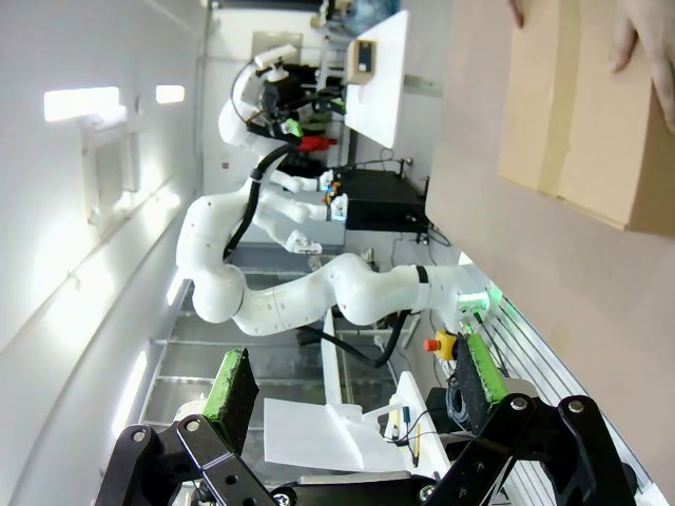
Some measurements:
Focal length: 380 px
Tell me how far into the scene point (426,137) sits, measured from the camera. Tell me briefly.
The estimated depth of point (426,137) from the camera is 9.9 ft.
Tell me how far into the scene point (540,394) sits, measured from the camera. Tell me briefly.
The estimated depth of point (540,394) from the camera is 2.3 ft.
Tell me how far into the scene point (535,57) sits, measured from the camera. Tell me briefly.
The estimated depth of point (535,57) from the camera is 1.3 ft.
Tell me how far into the scene point (366,206) sits, measured from the camera. Tell me briefly.
The estimated depth of point (366,206) from the camera is 8.7 ft.
Tell me how far into the scene point (310,160) sits, measured from the camera. Tell me briefly.
The estimated depth of point (310,160) from the camera is 18.8 ft.
Tell me how far into the scene point (302,405) sits, measured from the camera. Tell me briefly.
The estimated depth of point (302,405) from the camera is 4.4 ft.
